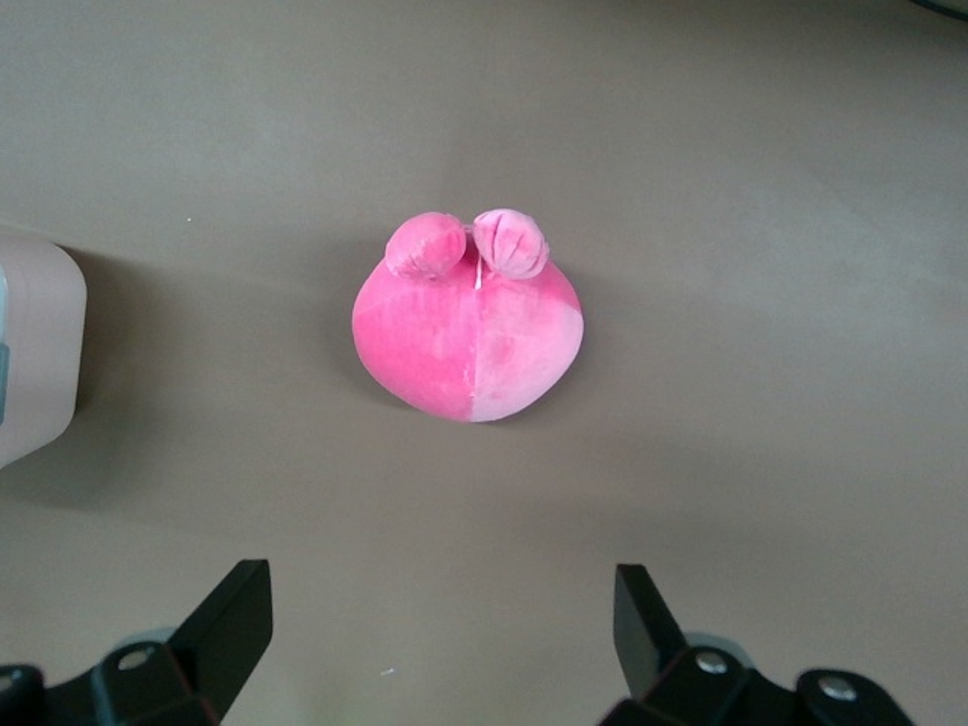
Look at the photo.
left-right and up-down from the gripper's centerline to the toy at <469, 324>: 0.0 cm right, 5.9 cm up
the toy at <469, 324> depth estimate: 42.3 cm
